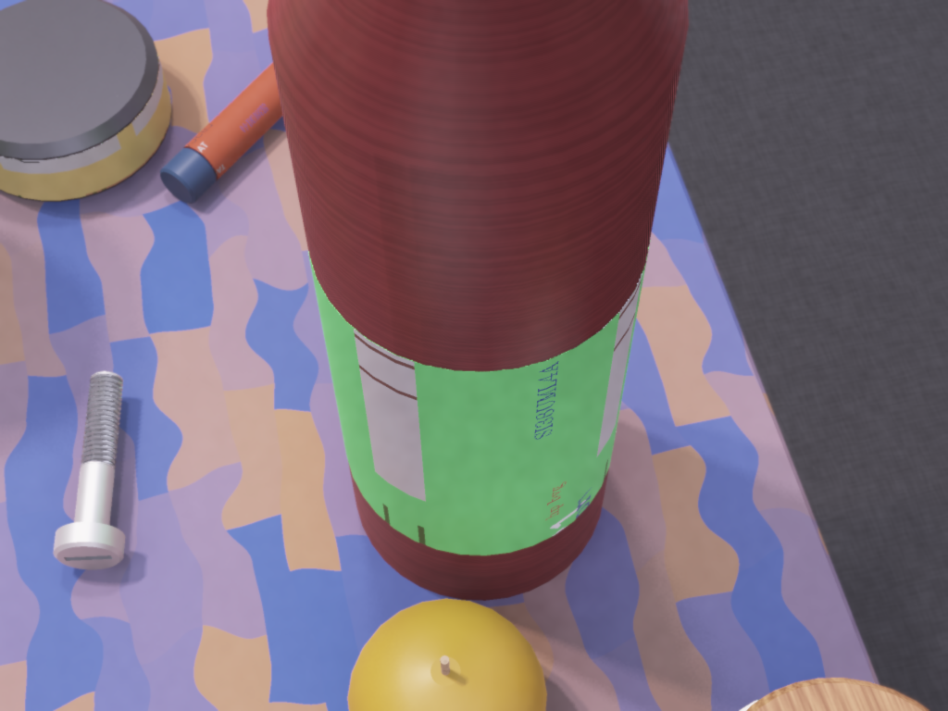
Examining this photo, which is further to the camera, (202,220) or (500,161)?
(202,220)

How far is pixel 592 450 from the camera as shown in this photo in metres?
0.403

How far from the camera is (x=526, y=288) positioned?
0.305 meters

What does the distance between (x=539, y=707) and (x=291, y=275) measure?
0.205 metres

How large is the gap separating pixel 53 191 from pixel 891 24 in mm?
1372

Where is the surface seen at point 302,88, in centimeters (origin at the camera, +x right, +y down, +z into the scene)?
(-3.4, -5.3, 27.6)

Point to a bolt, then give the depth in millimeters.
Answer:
[95, 483], 472 millimeters

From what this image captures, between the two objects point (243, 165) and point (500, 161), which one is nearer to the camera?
point (500, 161)

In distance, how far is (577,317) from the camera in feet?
1.067

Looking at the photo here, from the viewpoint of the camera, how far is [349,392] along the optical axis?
1.247ft

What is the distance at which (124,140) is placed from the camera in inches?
21.18

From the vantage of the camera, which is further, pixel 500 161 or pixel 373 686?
pixel 373 686

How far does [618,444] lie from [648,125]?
0.230m

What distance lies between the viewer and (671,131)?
5.273 ft

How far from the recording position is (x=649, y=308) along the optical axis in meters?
0.527

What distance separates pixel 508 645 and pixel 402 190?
179mm

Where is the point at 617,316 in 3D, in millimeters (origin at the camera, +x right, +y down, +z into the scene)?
(36, -10, 344)

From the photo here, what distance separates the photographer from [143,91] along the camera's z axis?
1.770 feet
